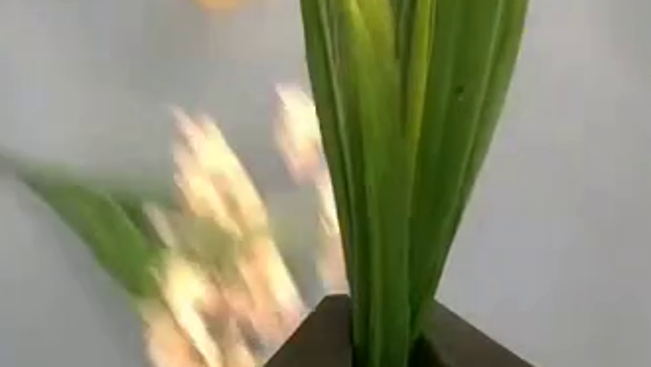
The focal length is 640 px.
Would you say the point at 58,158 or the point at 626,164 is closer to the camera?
the point at 626,164

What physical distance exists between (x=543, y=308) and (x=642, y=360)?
37 mm

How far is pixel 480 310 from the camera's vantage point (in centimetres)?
24.7

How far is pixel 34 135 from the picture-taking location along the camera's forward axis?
40.9 centimetres

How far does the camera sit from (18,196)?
38.6 cm

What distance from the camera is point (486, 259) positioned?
0.839 feet

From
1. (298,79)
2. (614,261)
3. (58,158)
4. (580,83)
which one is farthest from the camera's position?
(58,158)

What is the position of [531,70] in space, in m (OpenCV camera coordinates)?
(0.093, -0.051, 0.292)

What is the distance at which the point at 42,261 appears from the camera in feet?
1.148

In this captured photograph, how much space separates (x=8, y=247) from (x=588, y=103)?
1.040ft

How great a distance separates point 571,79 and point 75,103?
0.294 m

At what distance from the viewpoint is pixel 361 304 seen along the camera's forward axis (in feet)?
0.288

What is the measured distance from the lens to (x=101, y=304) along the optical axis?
319 millimetres

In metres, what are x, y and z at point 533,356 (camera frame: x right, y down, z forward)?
(0.077, 0.064, 0.231)

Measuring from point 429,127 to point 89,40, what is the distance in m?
0.399

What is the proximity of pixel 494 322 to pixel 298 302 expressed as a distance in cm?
8.4

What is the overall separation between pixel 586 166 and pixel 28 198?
1.012ft

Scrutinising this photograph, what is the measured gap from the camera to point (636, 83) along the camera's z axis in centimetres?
26.9

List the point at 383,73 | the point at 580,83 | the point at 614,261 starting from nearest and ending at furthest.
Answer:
the point at 383,73
the point at 614,261
the point at 580,83

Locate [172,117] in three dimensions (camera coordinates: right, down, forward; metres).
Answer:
(-0.087, -0.037, 0.366)

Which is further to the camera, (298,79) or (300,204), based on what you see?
(298,79)

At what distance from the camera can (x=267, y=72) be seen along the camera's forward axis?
1.164 feet

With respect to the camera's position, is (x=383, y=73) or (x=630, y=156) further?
(x=630, y=156)
